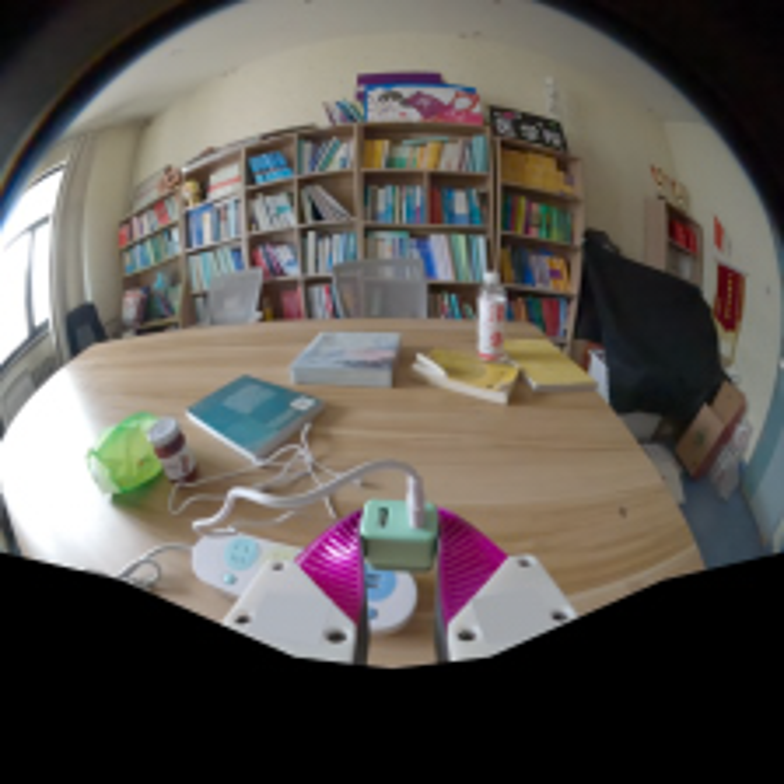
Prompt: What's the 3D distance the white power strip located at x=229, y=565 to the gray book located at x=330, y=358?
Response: Roughly 0.469 meters

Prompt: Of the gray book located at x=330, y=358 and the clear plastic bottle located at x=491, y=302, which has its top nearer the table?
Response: The gray book

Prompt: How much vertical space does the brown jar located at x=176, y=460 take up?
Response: Roughly 0.091 meters

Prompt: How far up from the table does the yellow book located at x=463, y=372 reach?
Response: Roughly 0.043 meters

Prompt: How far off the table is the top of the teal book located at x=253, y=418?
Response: Roughly 0.020 meters

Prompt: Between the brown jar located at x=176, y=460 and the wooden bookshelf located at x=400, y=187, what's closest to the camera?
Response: The brown jar

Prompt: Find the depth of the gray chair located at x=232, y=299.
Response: Roughly 1.829 meters

